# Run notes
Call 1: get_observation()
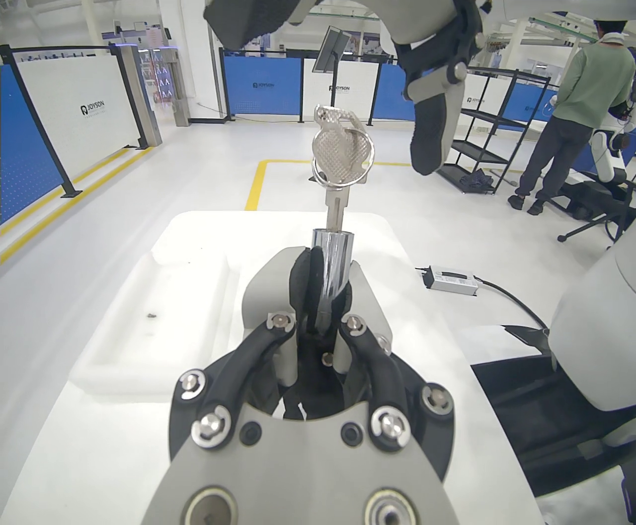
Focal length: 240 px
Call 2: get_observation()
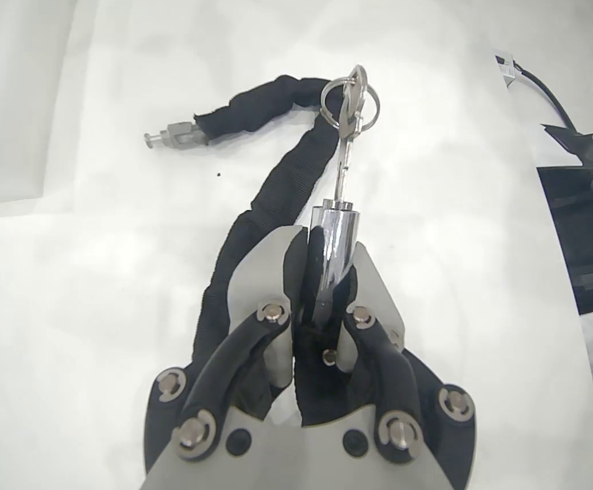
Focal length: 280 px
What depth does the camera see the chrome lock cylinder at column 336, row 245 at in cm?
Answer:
10.5 cm
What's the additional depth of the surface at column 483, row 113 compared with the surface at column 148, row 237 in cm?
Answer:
4.8 cm
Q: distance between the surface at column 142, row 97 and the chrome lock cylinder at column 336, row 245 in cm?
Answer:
21.4 cm
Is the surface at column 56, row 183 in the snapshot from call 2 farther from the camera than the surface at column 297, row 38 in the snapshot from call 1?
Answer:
No
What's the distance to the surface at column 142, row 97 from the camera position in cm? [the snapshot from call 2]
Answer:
21.7 cm
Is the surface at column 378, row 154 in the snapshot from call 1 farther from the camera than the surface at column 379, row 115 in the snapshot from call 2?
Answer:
Yes
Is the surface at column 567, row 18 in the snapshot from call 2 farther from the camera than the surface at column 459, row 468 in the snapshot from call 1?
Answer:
Yes
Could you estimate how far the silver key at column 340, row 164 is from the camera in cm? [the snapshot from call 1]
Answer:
10.4 cm
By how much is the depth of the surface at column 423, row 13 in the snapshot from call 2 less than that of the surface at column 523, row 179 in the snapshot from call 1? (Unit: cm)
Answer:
186.0 cm
